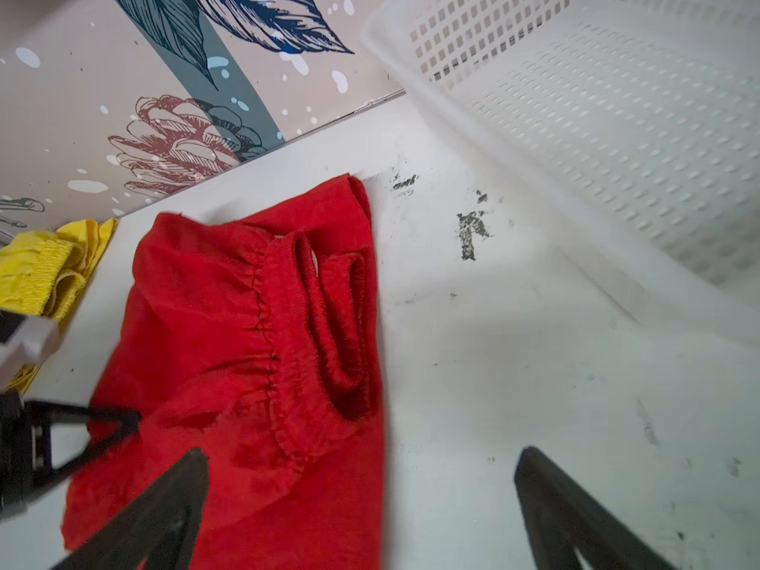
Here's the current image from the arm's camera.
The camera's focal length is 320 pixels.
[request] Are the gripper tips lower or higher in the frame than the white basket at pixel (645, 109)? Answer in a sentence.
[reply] The gripper tips are lower in the frame.
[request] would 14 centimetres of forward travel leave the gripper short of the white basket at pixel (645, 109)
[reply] yep
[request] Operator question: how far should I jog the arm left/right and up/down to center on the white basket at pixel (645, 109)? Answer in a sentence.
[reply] Relative to where the gripper currently aims, the white basket at pixel (645, 109) lies 22.6 centimetres to the right and 8.7 centimetres up.
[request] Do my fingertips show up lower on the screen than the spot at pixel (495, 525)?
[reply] Nope.
